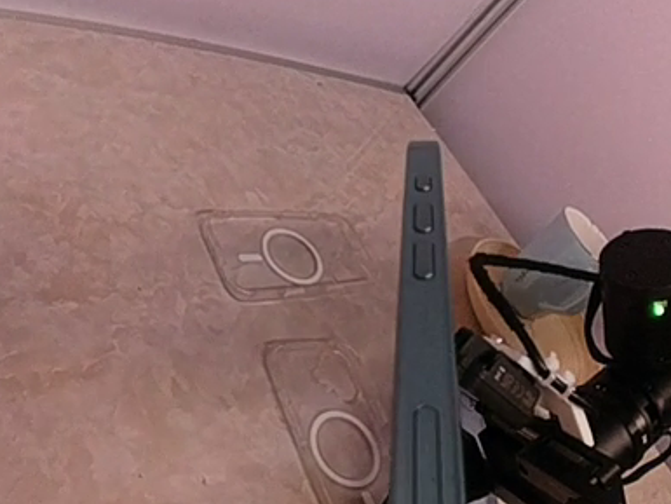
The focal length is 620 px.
Could you estimate how far point (368, 482) is from the camera? Round it.

38 cm

Could you estimate how far point (481, 107) is from the camera? Round it.

88 cm

Could you estimate how far point (271, 32) is from the camera? Round it.

69 cm

Could you estimate how far point (190, 131) is from the camera? Round it.

51 cm

Could you estimate how far point (88, 323) is from the camera? Round it.

34 cm

